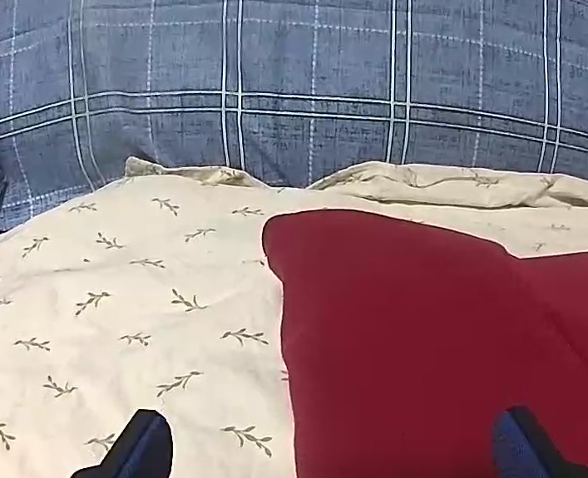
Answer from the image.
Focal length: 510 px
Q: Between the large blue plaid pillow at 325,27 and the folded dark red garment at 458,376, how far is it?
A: It's about 14.2 in.
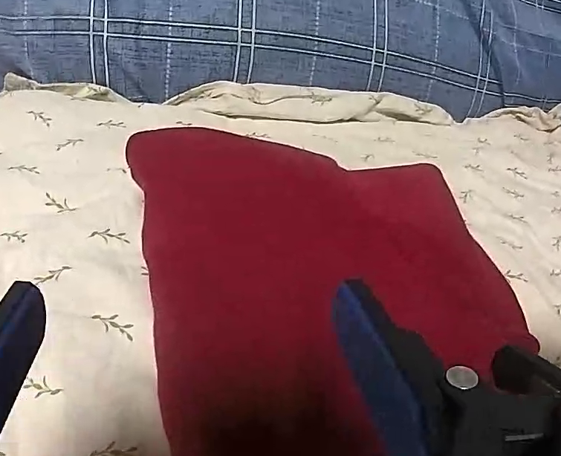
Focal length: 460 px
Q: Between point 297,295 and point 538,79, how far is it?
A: It's about 22.1 in.
